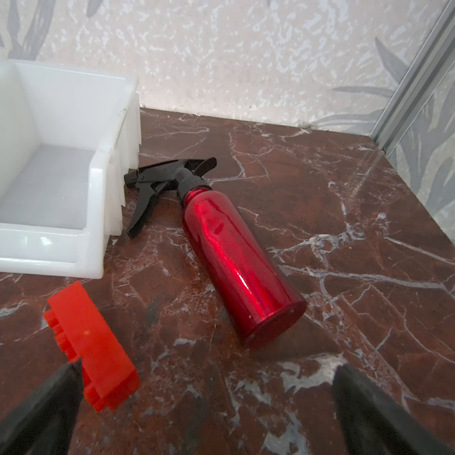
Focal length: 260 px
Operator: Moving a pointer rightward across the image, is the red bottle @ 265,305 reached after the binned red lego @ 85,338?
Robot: Yes.
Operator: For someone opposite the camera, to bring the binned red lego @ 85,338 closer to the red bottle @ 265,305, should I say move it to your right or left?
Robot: Left.
